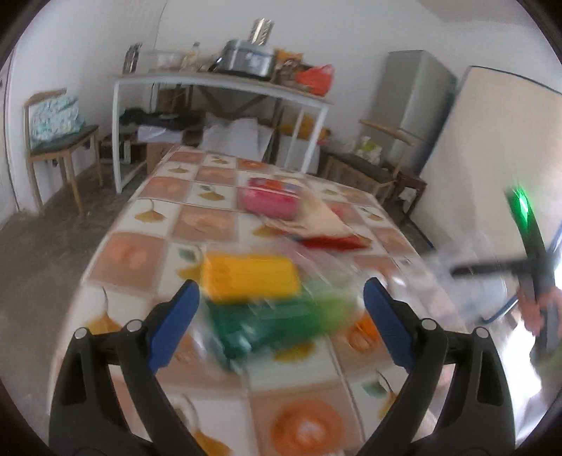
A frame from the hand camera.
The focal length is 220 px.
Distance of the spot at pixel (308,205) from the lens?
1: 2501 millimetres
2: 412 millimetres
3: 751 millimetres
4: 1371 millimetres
2
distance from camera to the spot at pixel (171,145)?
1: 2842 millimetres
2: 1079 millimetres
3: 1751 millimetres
2
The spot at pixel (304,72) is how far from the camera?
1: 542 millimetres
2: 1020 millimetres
2
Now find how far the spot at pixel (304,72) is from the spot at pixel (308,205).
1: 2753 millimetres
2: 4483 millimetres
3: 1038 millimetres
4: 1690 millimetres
3
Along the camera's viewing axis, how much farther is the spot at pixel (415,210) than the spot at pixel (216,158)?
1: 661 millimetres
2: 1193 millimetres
2
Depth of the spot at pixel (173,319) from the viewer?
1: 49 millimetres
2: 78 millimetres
2
